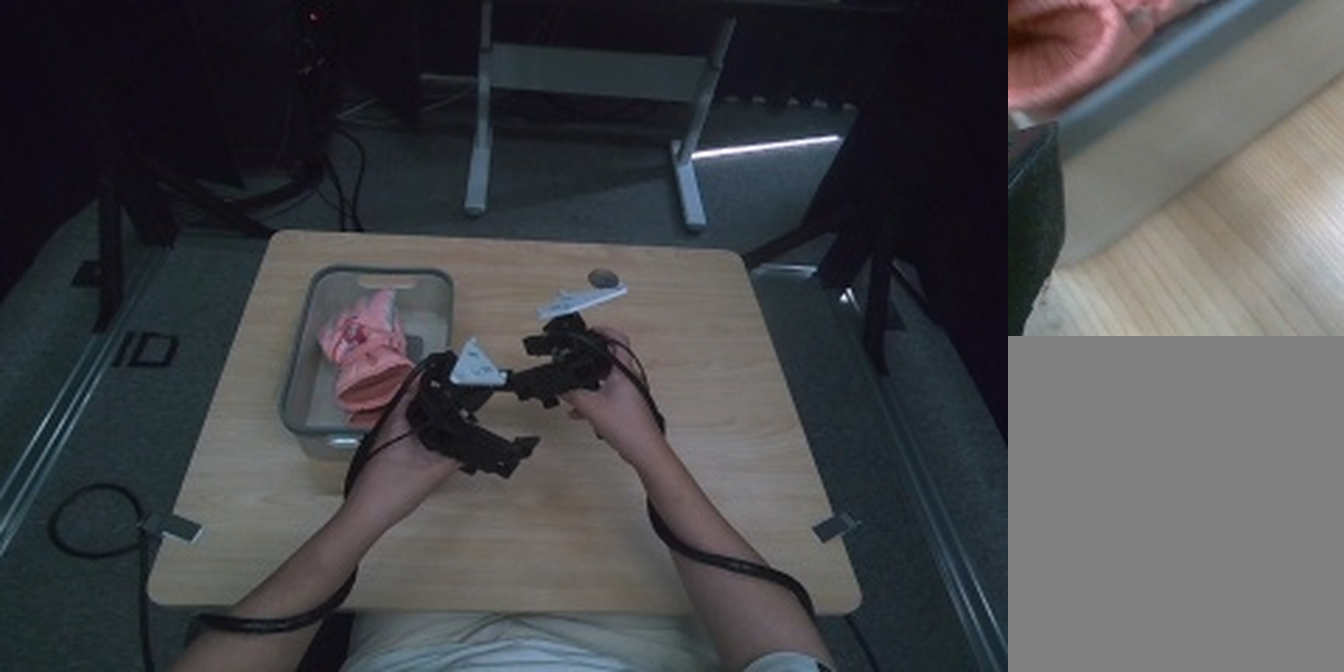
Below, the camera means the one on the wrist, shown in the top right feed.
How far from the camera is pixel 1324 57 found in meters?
0.232

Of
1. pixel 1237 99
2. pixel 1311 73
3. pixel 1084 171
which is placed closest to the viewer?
pixel 1084 171

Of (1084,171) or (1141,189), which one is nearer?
(1084,171)

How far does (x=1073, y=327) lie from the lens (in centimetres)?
22.9

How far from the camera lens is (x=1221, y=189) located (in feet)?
0.800

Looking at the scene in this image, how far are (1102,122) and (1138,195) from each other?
0.057m

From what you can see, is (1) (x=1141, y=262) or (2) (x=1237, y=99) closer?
(2) (x=1237, y=99)

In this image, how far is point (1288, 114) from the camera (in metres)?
0.255

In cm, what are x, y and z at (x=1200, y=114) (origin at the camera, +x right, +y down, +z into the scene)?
(0.9, -2.0, 20.7)

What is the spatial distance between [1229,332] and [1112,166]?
2.99 inches

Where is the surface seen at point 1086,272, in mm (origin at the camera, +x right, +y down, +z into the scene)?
(-37, 43, 240)

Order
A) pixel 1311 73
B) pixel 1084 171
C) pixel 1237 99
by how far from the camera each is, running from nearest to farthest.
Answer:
1. pixel 1084 171
2. pixel 1237 99
3. pixel 1311 73

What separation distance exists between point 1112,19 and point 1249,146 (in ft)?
0.292

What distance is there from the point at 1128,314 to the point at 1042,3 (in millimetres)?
122

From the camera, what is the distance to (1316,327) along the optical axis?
0.676 ft

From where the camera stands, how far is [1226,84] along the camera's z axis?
0.660 ft

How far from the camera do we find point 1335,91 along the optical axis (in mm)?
255

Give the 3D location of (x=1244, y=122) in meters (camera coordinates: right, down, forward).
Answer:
(0.029, -0.019, 0.231)

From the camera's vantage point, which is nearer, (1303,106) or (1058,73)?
(1058,73)

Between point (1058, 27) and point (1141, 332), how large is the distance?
0.119 m

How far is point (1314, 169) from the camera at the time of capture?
23.8 cm

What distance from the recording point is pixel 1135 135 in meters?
0.192

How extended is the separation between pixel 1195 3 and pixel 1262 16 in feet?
0.249
